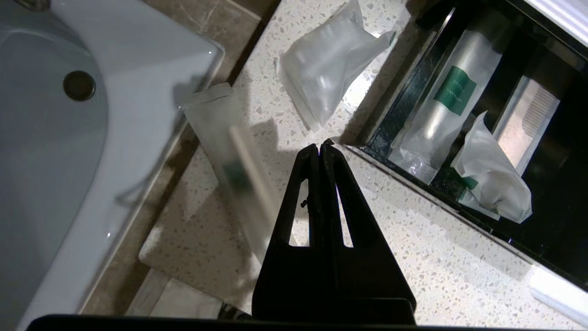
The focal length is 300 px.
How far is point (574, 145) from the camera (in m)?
0.25
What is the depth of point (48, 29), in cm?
75.3
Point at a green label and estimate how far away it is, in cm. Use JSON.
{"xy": [456, 90], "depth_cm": 22.8}
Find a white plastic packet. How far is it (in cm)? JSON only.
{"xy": [327, 58], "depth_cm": 22.0}
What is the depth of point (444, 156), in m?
0.24
